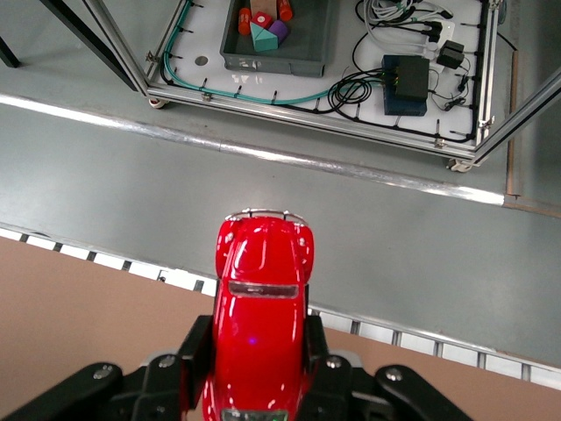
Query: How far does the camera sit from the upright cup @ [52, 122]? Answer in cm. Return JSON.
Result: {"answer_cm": null}
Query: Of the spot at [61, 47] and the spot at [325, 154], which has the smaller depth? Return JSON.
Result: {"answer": "spot at [325, 154]"}
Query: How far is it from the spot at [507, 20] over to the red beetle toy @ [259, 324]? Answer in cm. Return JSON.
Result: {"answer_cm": 175}
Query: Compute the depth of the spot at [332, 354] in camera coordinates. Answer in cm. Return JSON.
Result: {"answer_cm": 12}
